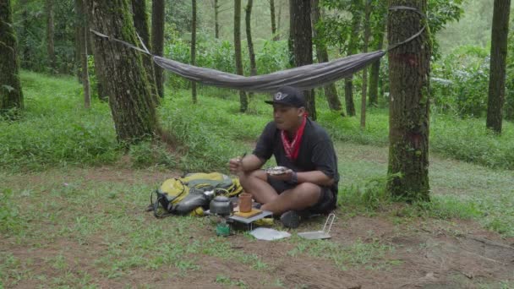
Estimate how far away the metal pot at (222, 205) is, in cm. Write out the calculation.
Endpoints: (209, 205), (233, 205)
True size: about 16.5 cm
Size in pixels = 233 - 209 = 24 px
Focal length: about 480 px
Distance from the camera = focal length * true size / size in pixels = 480 * 16.5 / 24 = 330.0 cm
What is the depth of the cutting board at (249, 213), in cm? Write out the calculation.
Endpoints: (233, 216), (261, 210)
True size: about 19.3 cm
Size in pixels = sqrt((261 - 233)^2 + (216 - 210)^2) = 29 px
Distance from the camera = focal length * true size / size in pixels = 480 * 19.3 / 29 = 319.4 cm
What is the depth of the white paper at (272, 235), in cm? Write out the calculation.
Endpoints: (249, 231), (290, 236)
True size: about 27.1 cm
Size in pixels = sqrt((290 - 249)^2 + (236 - 231)^2) = 41 px
Distance from the camera = focal length * true size / size in pixels = 480 * 27.1 / 41 = 317.3 cm
